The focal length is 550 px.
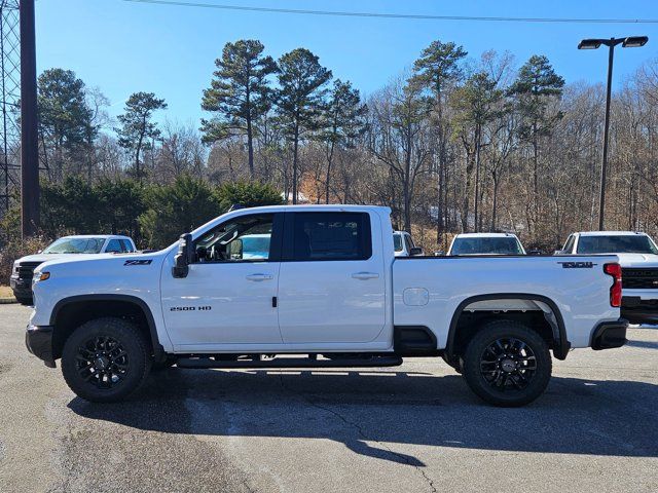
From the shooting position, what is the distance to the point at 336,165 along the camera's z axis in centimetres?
6034

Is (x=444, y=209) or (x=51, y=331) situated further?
(x=444, y=209)

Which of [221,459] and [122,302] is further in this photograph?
[122,302]

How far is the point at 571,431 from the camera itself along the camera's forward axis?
16.4ft

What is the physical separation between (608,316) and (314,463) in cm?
343

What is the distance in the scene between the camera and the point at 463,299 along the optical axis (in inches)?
220

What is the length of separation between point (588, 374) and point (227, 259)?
4922 millimetres

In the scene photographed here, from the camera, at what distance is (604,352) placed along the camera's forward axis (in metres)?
8.66

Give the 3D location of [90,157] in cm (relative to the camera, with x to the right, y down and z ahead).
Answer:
(-2536, -948, 5816)

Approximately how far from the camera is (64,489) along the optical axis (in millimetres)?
3875

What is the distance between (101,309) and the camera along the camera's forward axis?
19.7ft

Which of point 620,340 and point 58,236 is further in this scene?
point 58,236

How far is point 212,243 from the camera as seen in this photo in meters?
6.05

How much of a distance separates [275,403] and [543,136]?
161 ft

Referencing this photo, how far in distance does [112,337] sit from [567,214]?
165 ft

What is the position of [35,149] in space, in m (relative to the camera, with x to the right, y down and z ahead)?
(-12.15, -4.02, 22.59)

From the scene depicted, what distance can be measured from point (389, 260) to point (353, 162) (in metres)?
54.2

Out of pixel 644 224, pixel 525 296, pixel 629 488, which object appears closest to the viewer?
pixel 629 488

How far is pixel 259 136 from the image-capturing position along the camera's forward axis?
51125 millimetres

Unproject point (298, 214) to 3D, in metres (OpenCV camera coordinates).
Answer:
(-0.33, -0.35, 5.93)

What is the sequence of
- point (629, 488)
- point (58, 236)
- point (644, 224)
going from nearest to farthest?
point (629, 488) < point (58, 236) < point (644, 224)

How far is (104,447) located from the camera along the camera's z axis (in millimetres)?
4633

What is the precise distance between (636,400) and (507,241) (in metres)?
9.58
